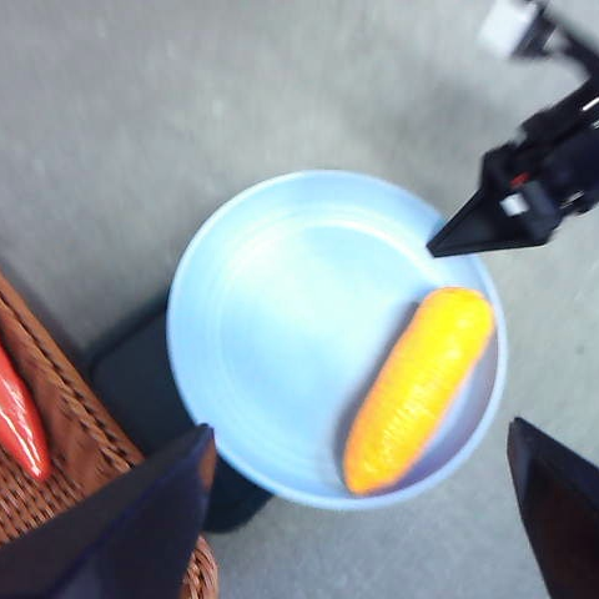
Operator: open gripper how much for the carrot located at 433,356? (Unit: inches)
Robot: 1.8
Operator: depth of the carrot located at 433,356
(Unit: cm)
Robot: 35.6
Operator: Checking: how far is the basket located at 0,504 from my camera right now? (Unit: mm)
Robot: 348
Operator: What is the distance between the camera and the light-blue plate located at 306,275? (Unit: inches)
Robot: 16.9
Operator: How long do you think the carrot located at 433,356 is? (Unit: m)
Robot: 0.154
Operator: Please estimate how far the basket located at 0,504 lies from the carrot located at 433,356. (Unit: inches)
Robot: 11.1
